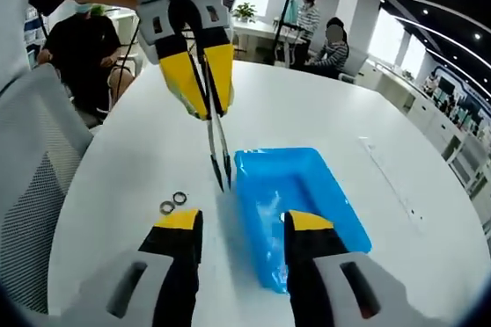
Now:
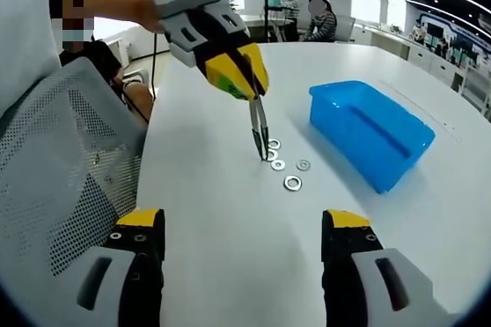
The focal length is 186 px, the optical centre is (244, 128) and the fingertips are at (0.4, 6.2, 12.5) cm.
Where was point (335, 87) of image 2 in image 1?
[277, 153]
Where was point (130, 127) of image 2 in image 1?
[77, 134]
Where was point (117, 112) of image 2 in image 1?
[68, 119]
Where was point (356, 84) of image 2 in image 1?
[308, 152]
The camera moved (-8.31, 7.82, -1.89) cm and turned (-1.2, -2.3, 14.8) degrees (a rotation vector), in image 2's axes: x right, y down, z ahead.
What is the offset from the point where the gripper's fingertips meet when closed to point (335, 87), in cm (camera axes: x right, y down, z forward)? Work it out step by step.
Same point in image 1: (277, 153)
Lens distortion: too large to triangulate
Depth by eye ≈ 25.5 cm
Right of the camera ≈ 13.8 cm
Down from the camera ≈ -6.2 cm
Offset = (right, down, depth) - fingertips = (13.8, -6.2, 25.5) - (0.4, 6.2, 12.5) = (13.4, -12.4, 13.0) cm
Between the fingers? no
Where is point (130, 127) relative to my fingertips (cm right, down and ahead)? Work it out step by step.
Same point in image 1: (77, 134)
Lens distortion: too large to triangulate
Depth by eye ≈ 24.9 cm
Right of the camera ≈ -17.6 cm
Down from the camera ≈ -0.2 cm
Offset = (right, down, depth) - fingertips = (-17.6, -0.2, 24.9) - (0.4, 6.2, 12.5) = (-18.0, -6.4, 12.4) cm
Between the fingers? no
